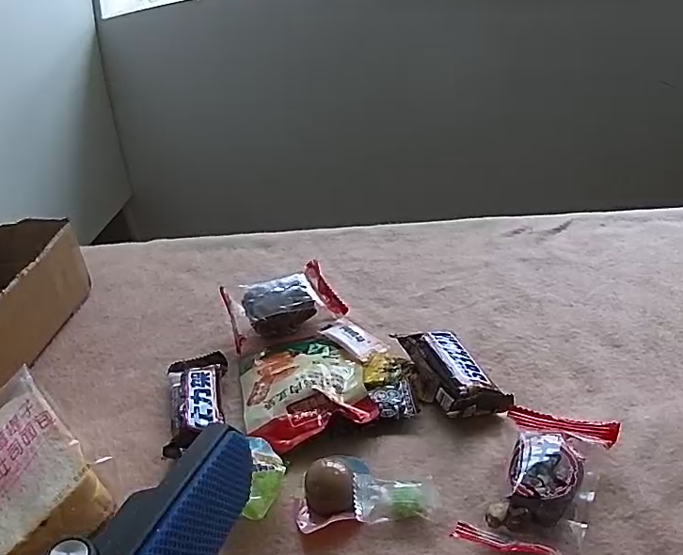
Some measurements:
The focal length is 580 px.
- In this picture, how far from the camera is the loose snacks @ (342, 388)?
A) 7.9 cm B) 15.9 cm C) 32.0 cm
- C
- Not the pixel distance, the real one: how far is the spot at pixel (527, 116) from the loose snacks @ (342, 388)?
A) 113.0 cm B) 67.4 cm
- B
- If you stretched a string from the spot at pixel (375, 193) straight to the spot at pixel (331, 324), how long would it be?
A) 59.4 cm B) 39.8 cm C) 88.6 cm D) 132.2 cm
- A
- Work out how far the spot at pixel (587, 172) is from the camera's viewpoint.
A) 30.7 cm B) 87.6 cm C) 148.1 cm D) 51.8 cm
- B
- Which has the larger depth value, the spot at pixel (441, 288) or the spot at pixel (527, 116)?
A) the spot at pixel (441, 288) B) the spot at pixel (527, 116)
- B
- Between the spot at pixel (331, 324) and the spot at pixel (375, 193), which is nearer the lens?
A) the spot at pixel (375, 193) B) the spot at pixel (331, 324)
- B
- I want to know how far the spot at pixel (61, 249) is from the spot at pixel (441, 288).
A) 81.1 cm B) 30.1 cm C) 49.4 cm D) 133.1 cm
- B
